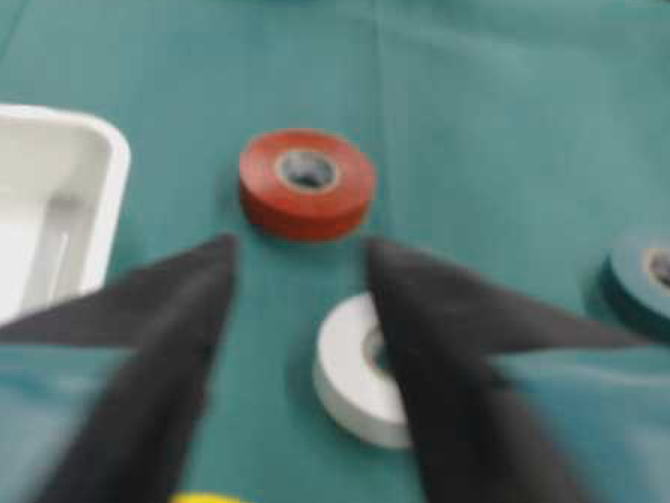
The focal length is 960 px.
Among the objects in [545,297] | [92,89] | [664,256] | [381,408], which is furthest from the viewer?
[92,89]

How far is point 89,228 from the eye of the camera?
47.0 centimetres

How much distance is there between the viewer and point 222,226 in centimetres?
50.0

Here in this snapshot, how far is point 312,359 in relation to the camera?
0.446 m

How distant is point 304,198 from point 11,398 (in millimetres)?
396

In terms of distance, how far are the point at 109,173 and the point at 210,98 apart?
14.0 cm

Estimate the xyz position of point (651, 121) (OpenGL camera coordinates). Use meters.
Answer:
(0.209, 0.086, -0.647)

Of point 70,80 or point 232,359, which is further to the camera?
point 70,80

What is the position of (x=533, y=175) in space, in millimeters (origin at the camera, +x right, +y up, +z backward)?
(118, 45, -579)

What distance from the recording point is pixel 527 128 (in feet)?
2.020

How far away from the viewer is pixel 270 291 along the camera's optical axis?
472 mm

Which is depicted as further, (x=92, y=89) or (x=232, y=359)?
(x=92, y=89)

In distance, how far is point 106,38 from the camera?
609mm

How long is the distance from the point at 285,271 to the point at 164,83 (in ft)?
0.564

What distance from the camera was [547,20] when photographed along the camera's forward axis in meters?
0.723

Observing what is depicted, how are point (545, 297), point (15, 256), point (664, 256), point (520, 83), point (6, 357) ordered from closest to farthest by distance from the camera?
point (6, 357) → point (545, 297) → point (15, 256) → point (664, 256) → point (520, 83)

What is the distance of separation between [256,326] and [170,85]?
200 millimetres

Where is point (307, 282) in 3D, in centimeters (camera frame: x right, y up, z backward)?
(-1.4, -1.5, -48.1)

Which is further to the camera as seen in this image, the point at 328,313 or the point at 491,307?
the point at 328,313

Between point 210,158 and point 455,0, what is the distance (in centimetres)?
28.0

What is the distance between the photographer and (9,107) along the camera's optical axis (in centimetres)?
47.8

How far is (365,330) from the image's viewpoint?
43.9 cm

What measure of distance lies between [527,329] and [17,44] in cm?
53.5
